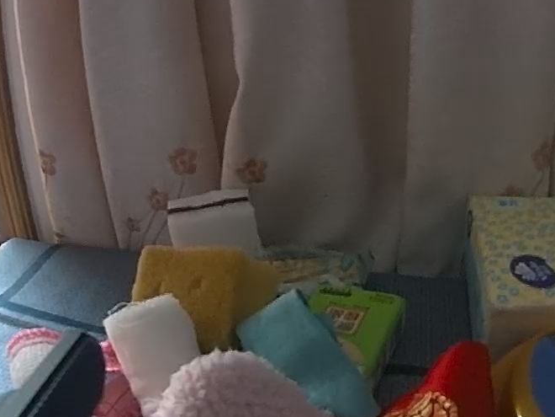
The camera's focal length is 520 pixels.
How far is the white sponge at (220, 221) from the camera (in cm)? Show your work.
Physical size ~ 5.3 cm
Edge pixels: (167, 221), (256, 221)
Apparent size = 256 - 167 = 89 px
Distance from the camera = focal length * physical size / apparent size = 520 * 5.3 / 89 = 31.0 cm
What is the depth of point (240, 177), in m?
0.316
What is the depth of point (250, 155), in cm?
30.7
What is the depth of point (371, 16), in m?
0.283
